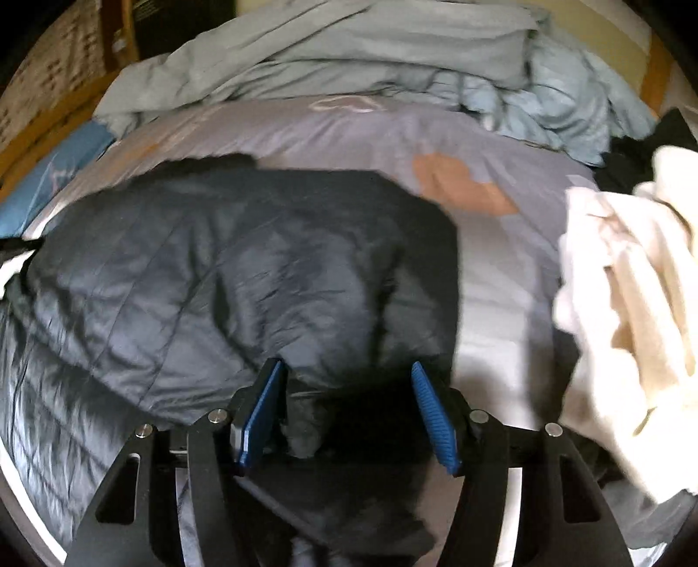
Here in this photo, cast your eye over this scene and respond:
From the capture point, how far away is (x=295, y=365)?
116 millimetres

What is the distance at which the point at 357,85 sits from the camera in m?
0.437

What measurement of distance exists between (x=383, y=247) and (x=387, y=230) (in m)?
0.014

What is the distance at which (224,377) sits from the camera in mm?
116

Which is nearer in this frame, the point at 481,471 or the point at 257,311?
the point at 481,471

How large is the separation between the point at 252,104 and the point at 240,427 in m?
0.628

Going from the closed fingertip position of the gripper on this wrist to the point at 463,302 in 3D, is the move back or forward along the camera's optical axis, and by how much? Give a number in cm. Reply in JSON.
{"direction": "forward", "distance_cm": 4.8}

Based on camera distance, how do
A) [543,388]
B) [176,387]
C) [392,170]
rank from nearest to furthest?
1. [176,387]
2. [543,388]
3. [392,170]

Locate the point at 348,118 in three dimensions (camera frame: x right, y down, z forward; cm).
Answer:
(0.0, -29.2, 37.7)

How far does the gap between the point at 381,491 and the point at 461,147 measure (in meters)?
0.413

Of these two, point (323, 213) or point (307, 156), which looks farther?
point (307, 156)

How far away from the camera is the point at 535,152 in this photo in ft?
1.202

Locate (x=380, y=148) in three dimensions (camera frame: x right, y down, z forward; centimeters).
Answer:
(4.2, -18.9, 31.0)

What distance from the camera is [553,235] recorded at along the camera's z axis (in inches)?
8.94

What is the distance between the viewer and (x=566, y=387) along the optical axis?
0.446ft

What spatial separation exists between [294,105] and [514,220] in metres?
0.458

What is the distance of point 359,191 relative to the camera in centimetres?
16.6

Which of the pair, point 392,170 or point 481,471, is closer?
point 481,471

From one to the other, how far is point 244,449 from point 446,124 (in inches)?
19.97

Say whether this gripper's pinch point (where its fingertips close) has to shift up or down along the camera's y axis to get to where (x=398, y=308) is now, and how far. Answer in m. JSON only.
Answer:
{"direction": "up", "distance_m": 0.030}

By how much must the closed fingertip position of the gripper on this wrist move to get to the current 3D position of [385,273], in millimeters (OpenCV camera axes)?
(17, -47, 4)

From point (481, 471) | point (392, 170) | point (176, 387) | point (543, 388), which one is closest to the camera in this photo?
point (481, 471)

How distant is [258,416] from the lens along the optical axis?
7.4cm

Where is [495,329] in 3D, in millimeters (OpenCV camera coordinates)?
(101, 24, 164)

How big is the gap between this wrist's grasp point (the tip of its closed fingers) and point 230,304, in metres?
0.071

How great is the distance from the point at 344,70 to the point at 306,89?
94mm

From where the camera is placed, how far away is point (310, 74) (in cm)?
41.9
